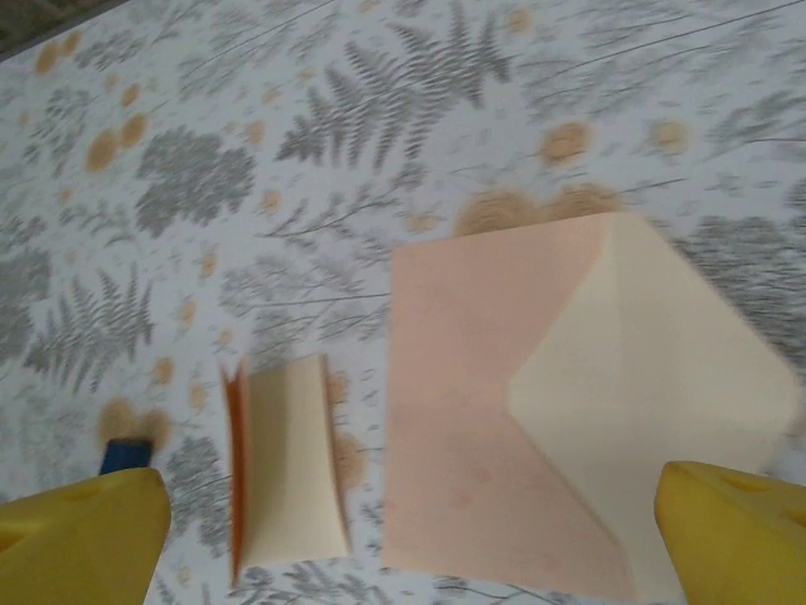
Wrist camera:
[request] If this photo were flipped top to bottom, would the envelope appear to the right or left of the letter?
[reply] right
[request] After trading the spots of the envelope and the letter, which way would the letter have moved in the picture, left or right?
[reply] right
